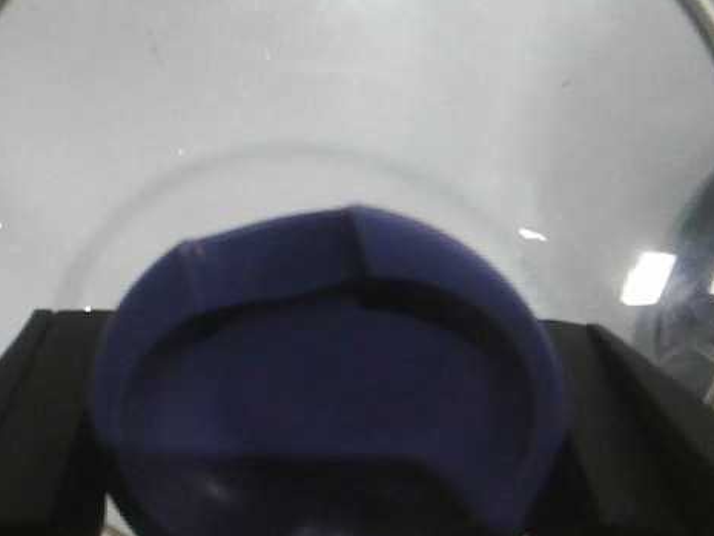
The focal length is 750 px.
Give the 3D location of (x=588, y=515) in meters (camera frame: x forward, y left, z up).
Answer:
(0.082, -0.024, -0.025)

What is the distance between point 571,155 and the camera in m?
0.24

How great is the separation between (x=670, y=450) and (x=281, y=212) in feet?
0.55

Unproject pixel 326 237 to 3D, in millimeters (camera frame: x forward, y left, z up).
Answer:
(80, 3, 3)

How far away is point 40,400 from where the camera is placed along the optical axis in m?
0.09

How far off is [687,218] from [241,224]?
0.14 metres

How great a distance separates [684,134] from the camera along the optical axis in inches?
9.43

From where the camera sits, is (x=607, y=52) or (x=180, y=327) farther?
(x=607, y=52)

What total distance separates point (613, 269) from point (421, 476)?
18.0cm

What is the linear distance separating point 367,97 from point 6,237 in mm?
123

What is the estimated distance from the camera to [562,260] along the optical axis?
247mm

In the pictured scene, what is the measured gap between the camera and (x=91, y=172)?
23.2 centimetres

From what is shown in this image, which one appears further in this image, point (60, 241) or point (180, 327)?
point (60, 241)

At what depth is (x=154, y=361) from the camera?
0.08 metres

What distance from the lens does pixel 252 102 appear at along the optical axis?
0.23 metres

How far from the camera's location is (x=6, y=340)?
0.795 ft

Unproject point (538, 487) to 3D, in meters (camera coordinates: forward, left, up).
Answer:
(0.090, -0.020, -0.025)

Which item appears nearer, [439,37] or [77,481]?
[77,481]

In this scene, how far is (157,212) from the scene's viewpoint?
0.776 feet

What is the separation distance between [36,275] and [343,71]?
118 millimetres

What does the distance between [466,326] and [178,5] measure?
0.576ft
